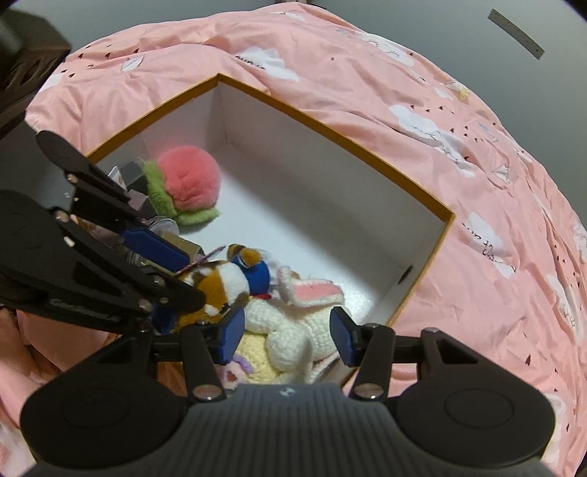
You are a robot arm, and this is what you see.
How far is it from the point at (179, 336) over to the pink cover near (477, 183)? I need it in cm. around 62.1 cm
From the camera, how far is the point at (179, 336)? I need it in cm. around 8.6 cm
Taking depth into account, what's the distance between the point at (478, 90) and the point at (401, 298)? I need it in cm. around 200.9 cm
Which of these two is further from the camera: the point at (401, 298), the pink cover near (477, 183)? the pink cover near (477, 183)
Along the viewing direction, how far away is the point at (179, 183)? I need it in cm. around 26.4 cm
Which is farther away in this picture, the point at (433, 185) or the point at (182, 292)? the point at (433, 185)
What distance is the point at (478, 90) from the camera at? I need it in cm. around 131.4 cm
